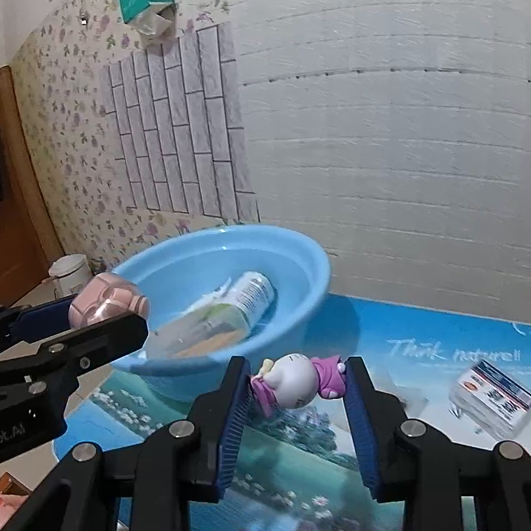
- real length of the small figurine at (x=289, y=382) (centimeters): 3.4
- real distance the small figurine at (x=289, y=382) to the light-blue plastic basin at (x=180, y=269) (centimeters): 34.5
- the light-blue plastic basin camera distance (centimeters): 41.9
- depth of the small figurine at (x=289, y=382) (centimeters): 11.0
